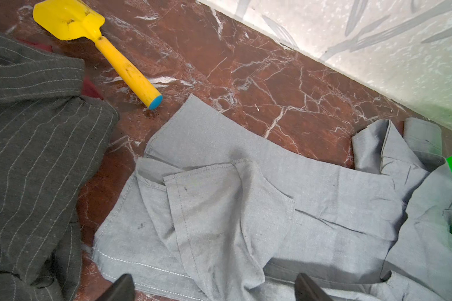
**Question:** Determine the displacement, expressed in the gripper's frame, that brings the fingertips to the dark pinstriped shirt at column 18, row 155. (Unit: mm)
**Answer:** left by 155, up by 30, forward by 87

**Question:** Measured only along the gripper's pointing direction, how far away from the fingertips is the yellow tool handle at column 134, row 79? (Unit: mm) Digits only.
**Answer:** 220

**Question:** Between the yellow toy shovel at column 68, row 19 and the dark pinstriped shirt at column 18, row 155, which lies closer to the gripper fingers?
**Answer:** dark pinstriped shirt

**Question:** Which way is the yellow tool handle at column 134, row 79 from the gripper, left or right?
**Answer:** left

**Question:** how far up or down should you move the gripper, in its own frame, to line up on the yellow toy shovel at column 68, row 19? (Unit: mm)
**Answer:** up by 141

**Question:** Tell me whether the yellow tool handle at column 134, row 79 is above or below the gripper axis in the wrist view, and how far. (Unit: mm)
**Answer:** up by 77

